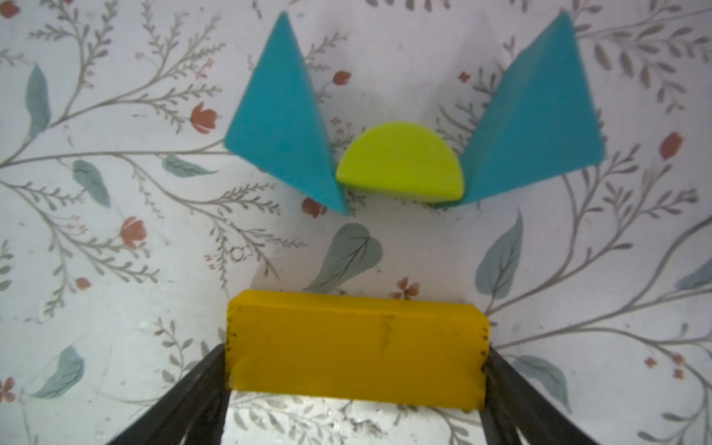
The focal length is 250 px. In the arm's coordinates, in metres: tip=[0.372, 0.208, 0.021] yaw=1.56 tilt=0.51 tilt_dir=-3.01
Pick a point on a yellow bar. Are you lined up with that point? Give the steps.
Yellow bar: at (396, 351)
Where the gripper would land: (354, 360)
Error right in the picture ≈ 0.015 m
Error up in the picture ≈ 0.009 m
Picture right, in the arm's axes = (cos(yaw), sin(yaw)) = (cos(1.56), sin(1.56)) = (0.011, 1.000)
Picture up, in the arm's axes = (-sin(yaw), cos(yaw)) = (-1.000, 0.011)
Move = error right · picture right + error up · picture up = 0.015 · (0.011, 1.000) + 0.009 · (-1.000, 0.011) = (-0.009, 0.015) m
New position = tip + move = (0.372, 0.208) + (-0.009, 0.015) = (0.363, 0.223) m
Length of the move = √((-0.009)² + 0.015²) = 0.017 m
Lined up (within 0.02 m)? 0.017 < 0.02, so yes
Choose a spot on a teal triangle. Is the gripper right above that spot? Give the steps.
Teal triangle: at (278, 136)
Where the gripper would land: (354, 360)
Error right in the picture ≈ -0.021 m
Error up in the picture ≈ 0.072 m
Picture right, in the arm's axes = (cos(yaw), sin(yaw)) = (cos(1.56), sin(1.56)) = (0.011, 1.000)
Picture up, in the arm's axes = (-sin(yaw), cos(yaw)) = (-1.000, 0.011)
Move = error right · picture right + error up · picture up = -0.021 · (0.011, 1.000) + 0.072 · (-1.000, 0.011) = (-0.072, -0.020) m
New position = tip + move = (0.372, 0.208) + (-0.072, -0.020) = (0.300, 0.188) m
Length of the move = √((-0.072)² + (-0.020)²) = 0.075 m
Lined up (within 0.02 m)? 0.075 ≥ 0.02, so no
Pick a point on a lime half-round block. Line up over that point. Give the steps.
Lime half-round block: at (399, 161)
Where the gripper would land: (354, 360)
Error right in the picture ≈ 0.013 m
Error up in the picture ≈ 0.065 m
Picture right, in the arm's axes = (cos(yaw), sin(yaw)) = (cos(1.56), sin(1.56)) = (0.011, 1.000)
Picture up, in the arm's axes = (-sin(yaw), cos(yaw)) = (-1.000, 0.011)
Move = error right · picture right + error up · picture up = 0.013 · (0.011, 1.000) + 0.065 · (-1.000, 0.011) = (-0.065, 0.014) m
New position = tip + move = (0.372, 0.208) + (-0.065, 0.014) = (0.307, 0.222) m
Length of the move = √((-0.065)² + 0.014²) = 0.066 m
Lined up before the move (within 0.02 m)? 0.066 ≥ 0.02, so no
